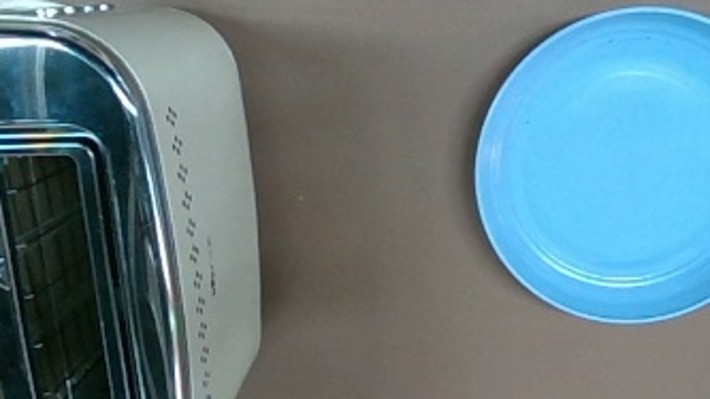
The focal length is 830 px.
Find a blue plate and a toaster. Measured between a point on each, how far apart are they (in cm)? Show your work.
Blue plate: pixel (640, 141), depth ≈ 51.8 cm
Toaster: pixel (82, 122), depth ≈ 34.0 cm
Offset in the image plane ≈ 27.7 cm
Depth offset = 51.8 - 34.0 = 17.8 cm
Total distance = √(offset in the image plane² + depth offset²) = √(27.7² + 17.8²) = 32.9 cm
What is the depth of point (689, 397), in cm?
57.6
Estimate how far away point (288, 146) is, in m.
0.53
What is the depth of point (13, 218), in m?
0.36
